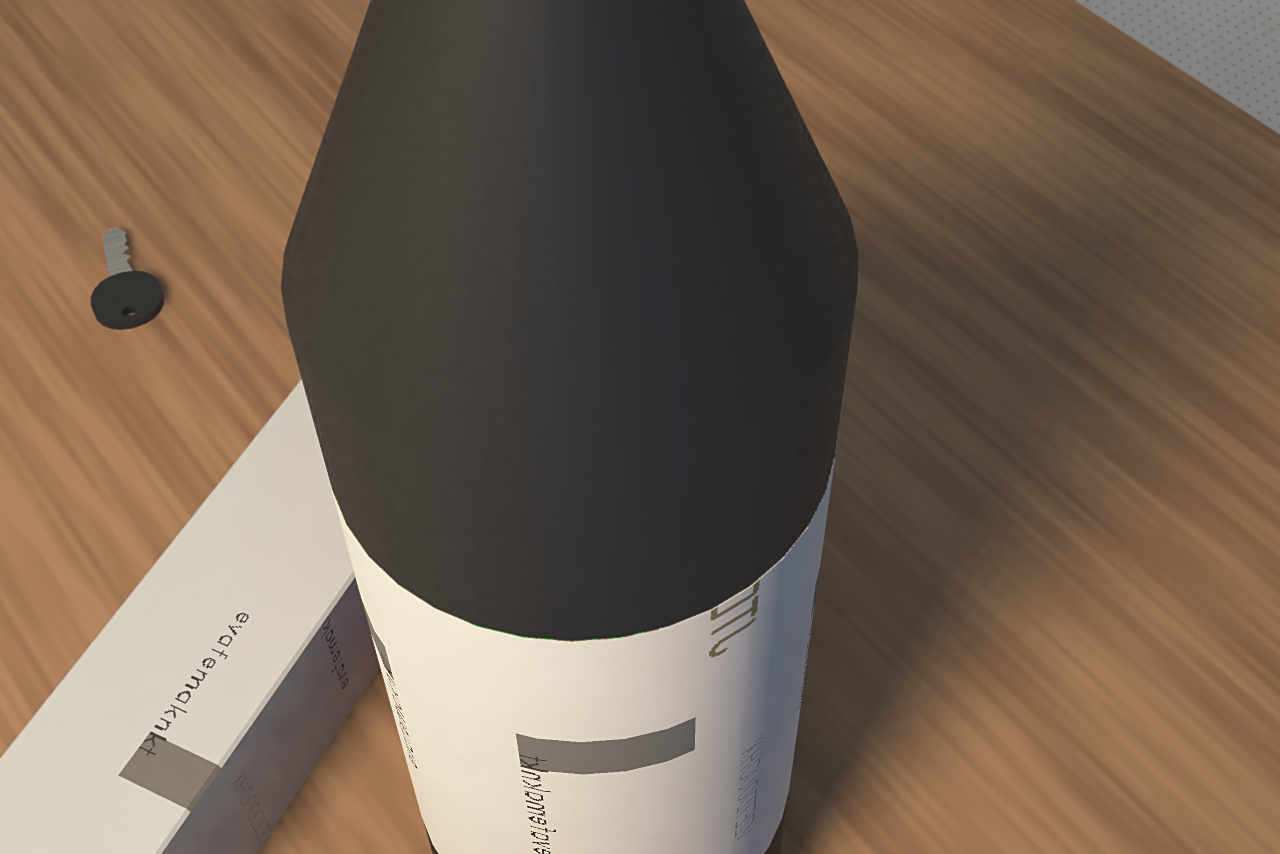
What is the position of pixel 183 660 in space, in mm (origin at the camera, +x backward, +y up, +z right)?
(-341, -50, -97)

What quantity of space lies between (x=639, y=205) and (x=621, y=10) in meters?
0.02

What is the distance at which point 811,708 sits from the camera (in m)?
0.38

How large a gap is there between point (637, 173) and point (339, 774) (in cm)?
23.4

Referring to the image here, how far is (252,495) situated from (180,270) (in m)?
0.13

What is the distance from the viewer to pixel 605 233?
0.17 meters

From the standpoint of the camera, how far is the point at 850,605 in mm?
395

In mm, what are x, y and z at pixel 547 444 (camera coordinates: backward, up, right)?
(-186, -2, -11)

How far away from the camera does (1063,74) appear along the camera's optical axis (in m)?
0.52

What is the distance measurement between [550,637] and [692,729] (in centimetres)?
3.9

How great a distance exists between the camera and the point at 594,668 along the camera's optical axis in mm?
223

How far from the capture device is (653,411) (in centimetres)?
18.6

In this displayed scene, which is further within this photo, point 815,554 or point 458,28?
point 815,554

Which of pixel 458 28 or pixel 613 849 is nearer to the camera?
pixel 458 28

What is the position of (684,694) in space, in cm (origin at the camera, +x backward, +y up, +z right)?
(-23.5, -3.9, 0.7)

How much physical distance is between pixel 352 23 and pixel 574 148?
1.294ft

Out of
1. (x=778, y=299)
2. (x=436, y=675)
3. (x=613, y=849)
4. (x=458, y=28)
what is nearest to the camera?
(x=458, y=28)

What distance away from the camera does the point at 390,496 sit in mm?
204

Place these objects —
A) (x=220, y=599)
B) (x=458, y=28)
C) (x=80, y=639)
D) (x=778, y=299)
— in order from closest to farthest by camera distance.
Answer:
(x=458, y=28) → (x=778, y=299) → (x=220, y=599) → (x=80, y=639)

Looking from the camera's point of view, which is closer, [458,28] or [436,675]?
[458,28]

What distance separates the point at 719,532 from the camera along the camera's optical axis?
20.6 centimetres

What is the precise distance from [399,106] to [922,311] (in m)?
0.30

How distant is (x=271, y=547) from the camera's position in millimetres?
358
